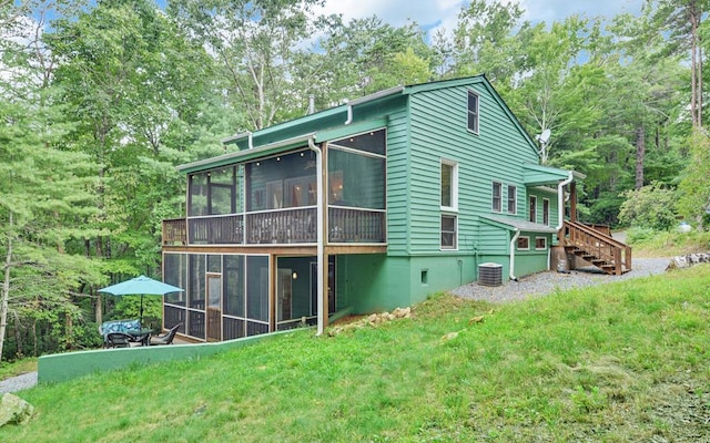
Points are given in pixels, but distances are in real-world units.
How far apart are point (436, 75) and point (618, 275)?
71.1 ft

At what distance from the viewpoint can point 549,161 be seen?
25.6 metres

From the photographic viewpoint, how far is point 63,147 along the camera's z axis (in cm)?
1549

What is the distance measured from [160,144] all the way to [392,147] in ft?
42.2

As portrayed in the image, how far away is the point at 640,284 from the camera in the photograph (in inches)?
299

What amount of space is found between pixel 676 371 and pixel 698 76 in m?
26.9

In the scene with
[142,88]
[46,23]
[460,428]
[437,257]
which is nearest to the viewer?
[460,428]

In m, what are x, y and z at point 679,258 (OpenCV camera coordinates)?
(8.65, 0.99, 10.63)

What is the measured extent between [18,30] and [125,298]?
10.7 metres

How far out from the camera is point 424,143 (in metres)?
10.8

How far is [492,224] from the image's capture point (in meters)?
12.4

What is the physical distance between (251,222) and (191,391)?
17.3 ft

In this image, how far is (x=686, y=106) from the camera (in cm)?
2447

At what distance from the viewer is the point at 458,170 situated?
12.1 m

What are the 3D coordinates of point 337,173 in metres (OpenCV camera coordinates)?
(-0.42, -1.17, 9.68)

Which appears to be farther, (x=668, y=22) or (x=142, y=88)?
(x=668, y=22)

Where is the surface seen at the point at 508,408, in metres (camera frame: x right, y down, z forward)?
(1.50, 1.82, 3.89)

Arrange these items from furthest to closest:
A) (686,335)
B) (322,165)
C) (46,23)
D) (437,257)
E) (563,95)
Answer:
(563,95) > (46,23) > (437,257) > (322,165) > (686,335)

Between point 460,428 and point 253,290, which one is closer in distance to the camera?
point 460,428

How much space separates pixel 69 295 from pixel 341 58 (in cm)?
1856

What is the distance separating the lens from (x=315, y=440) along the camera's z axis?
414 cm

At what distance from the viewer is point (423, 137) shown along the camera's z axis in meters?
10.8

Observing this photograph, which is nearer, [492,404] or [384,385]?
[492,404]
